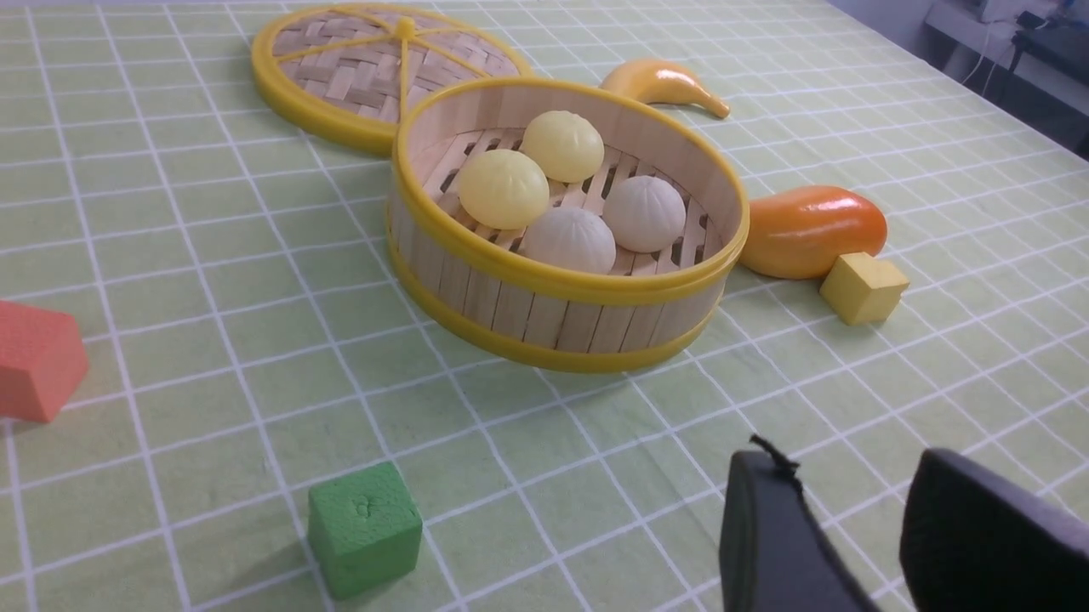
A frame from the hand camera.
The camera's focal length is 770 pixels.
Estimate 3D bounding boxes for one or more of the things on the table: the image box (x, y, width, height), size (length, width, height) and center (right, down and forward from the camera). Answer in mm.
1. green block: [308, 462, 115, 137]; [37, 36, 33]; [-74, 93, 308] mm

